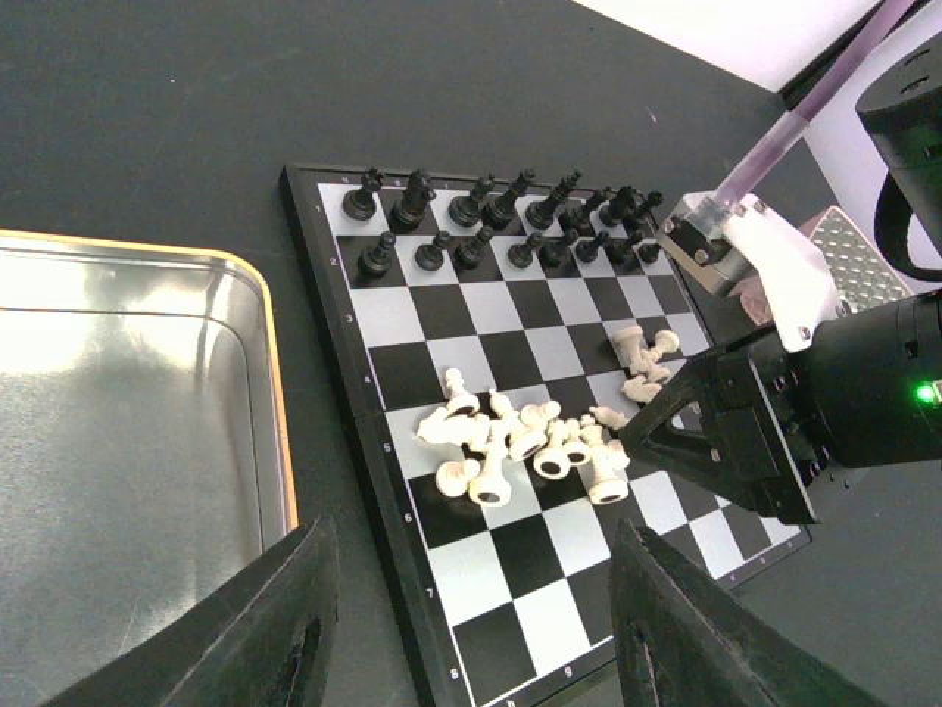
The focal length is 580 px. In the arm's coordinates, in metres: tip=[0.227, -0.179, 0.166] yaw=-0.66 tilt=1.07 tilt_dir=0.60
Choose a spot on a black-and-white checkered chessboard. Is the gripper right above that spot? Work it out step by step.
Black-and-white checkered chessboard: at (498, 588)
Where the gripper would land: (271, 634)
Offset right in the image ~ 0.089 m
Offset up in the image ~ 0.022 m
Image right, in the arm's axes = (cos(yaw), sin(yaw)) = (cos(-0.66), sin(-0.66)) = (0.790, -0.613)
Image up, in the arm's axes = (-sin(yaw), cos(yaw)) = (0.613, 0.790)
Move = offset right * image right + offset up * image up = 0.089 * (0.790, -0.613) + 0.022 * (0.613, 0.790) = (0.084, -0.037) m
Target = tip + move = (0.227, -0.179) + (0.084, -0.037) = (0.311, -0.216) m
Distance to move = sqrt(0.084**2 + (-0.037)**2) = 0.092 m
Lined up (within 0.02 m)? 0.092 >= 0.02, so no
